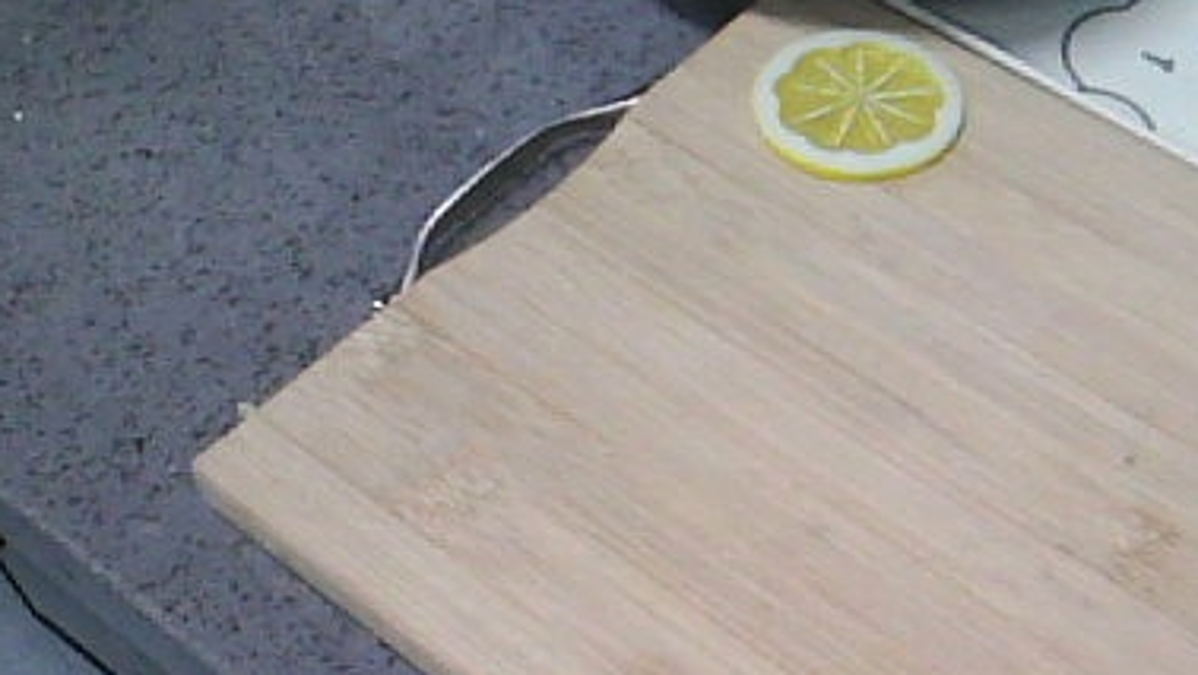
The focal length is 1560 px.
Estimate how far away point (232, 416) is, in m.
0.39
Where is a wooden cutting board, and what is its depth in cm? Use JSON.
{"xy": [787, 492], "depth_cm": 36.4}
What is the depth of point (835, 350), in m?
0.39
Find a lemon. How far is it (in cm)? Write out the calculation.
Position in the image: (850, 102)
Endpoints: (755, 104), (961, 104)
Span in the image = 961 - 755 = 206 px
True span ~ 5.7 cm
Depth = focal length * true span / span in the image = 1560 * 5.7 / 206 = 43.2 cm
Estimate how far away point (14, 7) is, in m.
0.47
